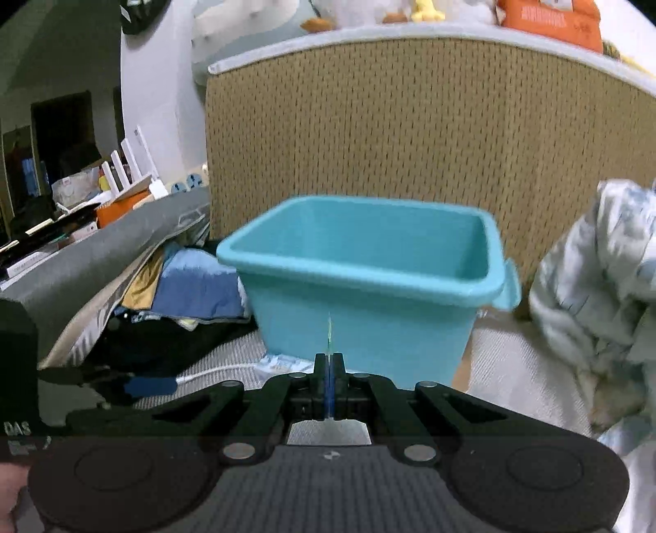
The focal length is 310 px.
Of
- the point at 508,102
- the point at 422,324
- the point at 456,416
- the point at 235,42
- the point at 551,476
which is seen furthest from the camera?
the point at 235,42

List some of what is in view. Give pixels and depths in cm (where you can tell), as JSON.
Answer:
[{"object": "teal tub", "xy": [364, 282], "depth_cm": 21.9}, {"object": "packet", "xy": [329, 334]}]

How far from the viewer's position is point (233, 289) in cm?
42.4

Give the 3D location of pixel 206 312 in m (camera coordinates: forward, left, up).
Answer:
(0.394, 0.166, -0.029)

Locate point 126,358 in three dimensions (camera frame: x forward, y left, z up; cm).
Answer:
(33.0, 26.3, -8.7)

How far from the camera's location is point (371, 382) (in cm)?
9.4

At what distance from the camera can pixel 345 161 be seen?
0.451 meters

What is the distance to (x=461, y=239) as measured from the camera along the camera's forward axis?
13.14 inches

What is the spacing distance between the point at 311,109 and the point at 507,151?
308mm

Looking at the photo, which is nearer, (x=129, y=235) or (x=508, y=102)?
(x=508, y=102)

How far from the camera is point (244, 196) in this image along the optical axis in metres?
0.548

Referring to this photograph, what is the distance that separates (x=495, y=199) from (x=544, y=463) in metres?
0.424

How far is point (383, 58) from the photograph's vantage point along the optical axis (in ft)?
1.160

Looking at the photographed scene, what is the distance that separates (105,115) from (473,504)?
4221 mm

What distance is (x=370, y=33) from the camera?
33.8 cm

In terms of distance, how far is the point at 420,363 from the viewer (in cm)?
26.5

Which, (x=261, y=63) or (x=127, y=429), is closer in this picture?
(x=127, y=429)

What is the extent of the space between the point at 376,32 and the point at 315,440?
540mm
